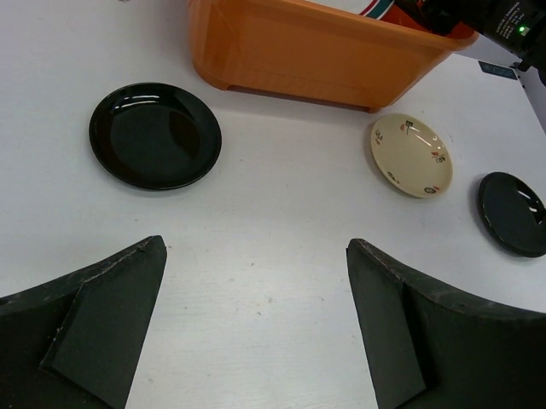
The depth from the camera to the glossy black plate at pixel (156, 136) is 40.5 centimeters.
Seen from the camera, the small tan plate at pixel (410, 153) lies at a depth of 53.8 centimeters.
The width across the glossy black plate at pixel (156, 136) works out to 14.8 centimeters.
